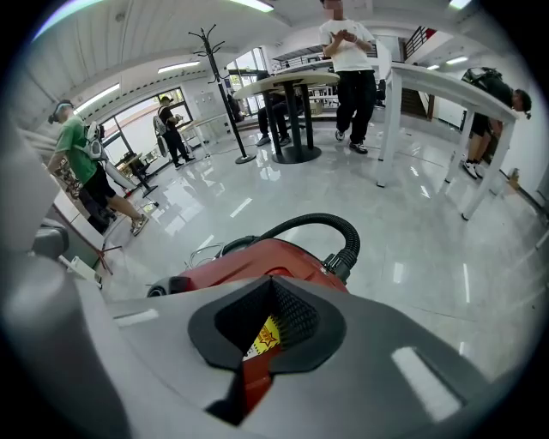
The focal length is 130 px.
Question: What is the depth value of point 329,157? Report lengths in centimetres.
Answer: From where the picture was taken, point 329,157 is about 113.3 cm away.

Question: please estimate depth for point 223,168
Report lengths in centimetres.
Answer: Point 223,168 has a depth from the camera of 156.1 cm.

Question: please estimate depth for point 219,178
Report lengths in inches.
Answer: Point 219,178 appears at a camera distance of 53.5 in.

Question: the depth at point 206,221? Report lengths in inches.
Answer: Point 206,221 has a depth from the camera of 34.7 in.

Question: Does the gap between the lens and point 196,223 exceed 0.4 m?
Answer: Yes

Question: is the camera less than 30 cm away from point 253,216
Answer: No

